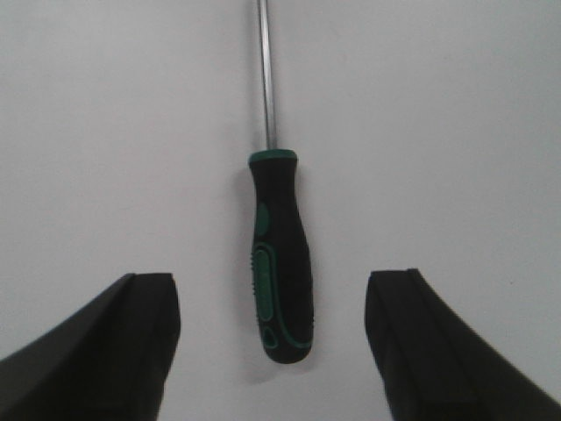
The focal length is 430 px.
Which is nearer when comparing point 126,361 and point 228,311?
point 126,361

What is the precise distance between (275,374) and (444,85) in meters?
0.196

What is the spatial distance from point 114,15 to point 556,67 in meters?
0.268

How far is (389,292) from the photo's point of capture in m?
0.098

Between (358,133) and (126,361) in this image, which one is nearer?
(126,361)

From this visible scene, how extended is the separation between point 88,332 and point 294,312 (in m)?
0.143

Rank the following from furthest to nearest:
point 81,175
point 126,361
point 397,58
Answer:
point 397,58
point 81,175
point 126,361

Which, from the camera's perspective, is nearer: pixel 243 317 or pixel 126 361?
pixel 126 361

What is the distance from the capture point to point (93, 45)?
0.248 metres

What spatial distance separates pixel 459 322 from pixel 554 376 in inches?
8.93

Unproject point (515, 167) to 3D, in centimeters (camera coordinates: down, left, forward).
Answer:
(-1.5, -14.7, 26.3)

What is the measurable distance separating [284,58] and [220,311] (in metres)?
0.151

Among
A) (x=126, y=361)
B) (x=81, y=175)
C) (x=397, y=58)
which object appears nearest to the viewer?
(x=126, y=361)

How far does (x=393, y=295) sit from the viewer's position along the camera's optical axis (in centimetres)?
9.8

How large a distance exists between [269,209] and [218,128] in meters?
0.064

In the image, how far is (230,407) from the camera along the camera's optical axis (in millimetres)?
240

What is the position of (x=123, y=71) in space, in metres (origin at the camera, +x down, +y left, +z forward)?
(-0.068, 0.084, 0.248)

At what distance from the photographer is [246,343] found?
0.243 metres

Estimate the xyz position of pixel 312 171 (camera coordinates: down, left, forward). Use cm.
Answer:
(-1.2, -2.4, 25.2)

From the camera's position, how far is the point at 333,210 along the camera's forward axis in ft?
0.823

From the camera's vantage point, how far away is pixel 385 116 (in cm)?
25.8

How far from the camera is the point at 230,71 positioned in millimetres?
253

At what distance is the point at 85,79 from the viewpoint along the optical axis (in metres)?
0.246
